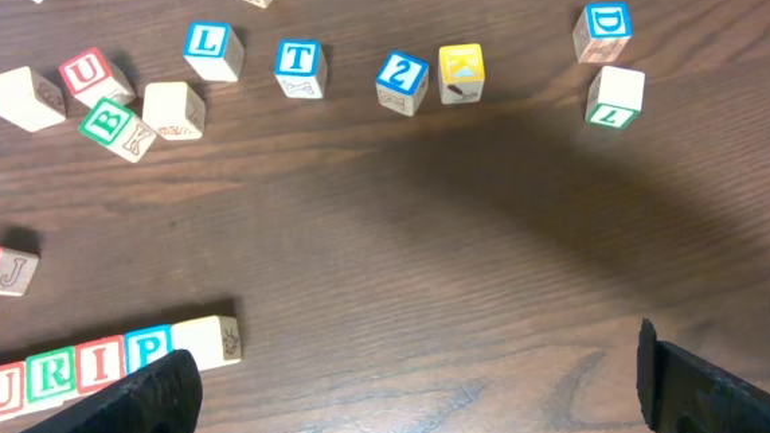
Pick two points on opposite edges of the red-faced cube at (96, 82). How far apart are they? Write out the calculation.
Actual size ≈ 3.5 cm
Opposite edges: (74, 95), (118, 70)
Apparent size = √((118 − 74)² + (95 − 70)²) = 51 px
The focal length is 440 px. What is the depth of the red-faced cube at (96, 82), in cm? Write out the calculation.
Distance = focal length × actual size / apparent size = 440 × 3.5 / 51 = 30.2 cm
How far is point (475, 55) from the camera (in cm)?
31.2
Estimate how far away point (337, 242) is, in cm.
31.2
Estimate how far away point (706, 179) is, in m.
0.32
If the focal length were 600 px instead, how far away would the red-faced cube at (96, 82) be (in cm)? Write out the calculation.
Distance = focal length × actual size / apparent size = 600 × 3.5 / 51 = 41.2 cm
